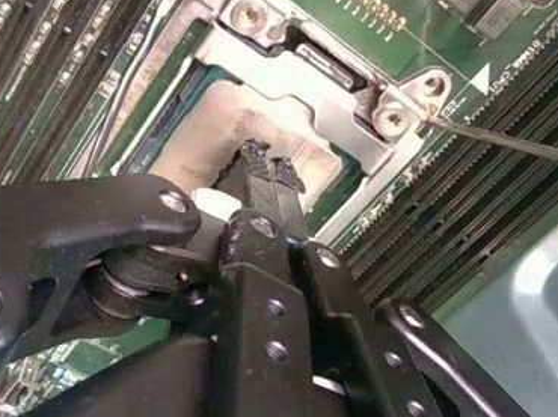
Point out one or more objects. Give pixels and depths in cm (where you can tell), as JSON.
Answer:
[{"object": "cpu cover", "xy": [332, 89], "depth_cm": 15.3}, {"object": "thin wire locking lever", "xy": [551, 151]}, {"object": "pale cpu", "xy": [196, 151], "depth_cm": 15.7}]

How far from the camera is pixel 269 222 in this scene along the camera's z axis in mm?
129

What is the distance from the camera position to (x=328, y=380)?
0.099 meters

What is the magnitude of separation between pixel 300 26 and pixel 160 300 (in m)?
0.074

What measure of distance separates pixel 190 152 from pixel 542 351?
11.2cm

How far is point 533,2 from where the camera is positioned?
0.154 meters

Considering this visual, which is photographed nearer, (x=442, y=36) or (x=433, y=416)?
(x=433, y=416)

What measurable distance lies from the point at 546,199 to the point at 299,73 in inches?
3.38

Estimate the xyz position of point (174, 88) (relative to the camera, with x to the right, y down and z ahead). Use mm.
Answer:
(-27, -31, 151)

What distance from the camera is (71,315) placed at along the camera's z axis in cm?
9.9

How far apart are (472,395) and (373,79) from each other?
79 mm

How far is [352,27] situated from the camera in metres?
0.152

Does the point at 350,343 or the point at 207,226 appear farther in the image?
the point at 207,226

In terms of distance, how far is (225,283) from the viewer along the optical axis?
9.8 centimetres

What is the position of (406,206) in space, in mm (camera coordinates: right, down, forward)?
(36, 0, 178)

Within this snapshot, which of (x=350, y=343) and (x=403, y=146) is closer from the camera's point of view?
(x=350, y=343)

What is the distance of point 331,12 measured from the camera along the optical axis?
0.491 ft

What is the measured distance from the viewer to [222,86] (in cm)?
14.9
